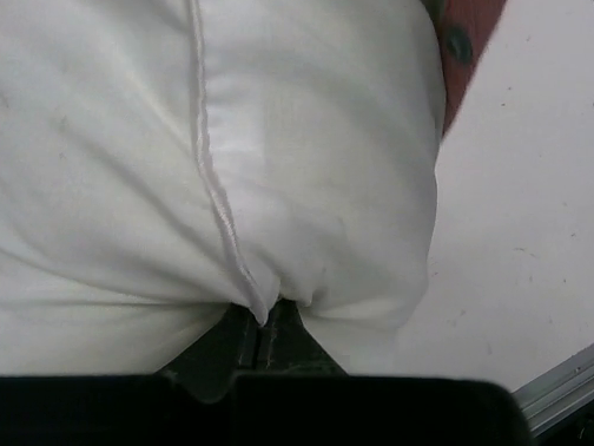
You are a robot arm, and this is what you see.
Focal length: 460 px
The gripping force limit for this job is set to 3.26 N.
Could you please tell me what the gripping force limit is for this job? 3.26 N
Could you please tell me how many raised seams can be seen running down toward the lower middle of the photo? One seam
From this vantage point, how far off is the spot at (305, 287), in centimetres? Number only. 13.4
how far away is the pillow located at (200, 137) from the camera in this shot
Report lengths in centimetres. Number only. 13.2
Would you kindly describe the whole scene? A piece of white fabric with a raised seam fills much of the view, and it is bunched up at the black gripper along the bottom edge. Behind it is a pale surface with small dark specks. Part of a reddish-brown object shows at the top right, and a grey ridged strip is at the bottom right.
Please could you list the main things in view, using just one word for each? Fabric, gripper, surface, strip
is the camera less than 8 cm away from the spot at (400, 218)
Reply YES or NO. NO.
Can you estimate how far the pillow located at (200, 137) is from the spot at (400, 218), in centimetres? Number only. 6.9
